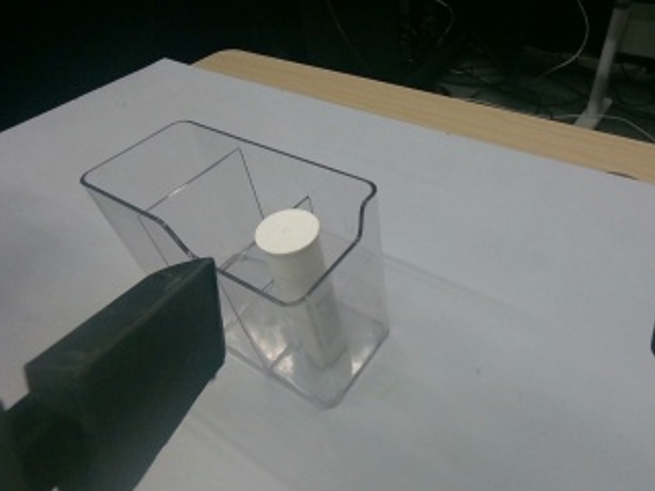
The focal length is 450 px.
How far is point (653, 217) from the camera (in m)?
0.299
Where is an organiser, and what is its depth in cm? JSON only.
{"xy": [189, 189], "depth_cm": 20.3}
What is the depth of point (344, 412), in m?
0.218
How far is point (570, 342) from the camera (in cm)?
23.8
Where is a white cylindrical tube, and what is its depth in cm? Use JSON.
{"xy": [287, 230], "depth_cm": 18.0}
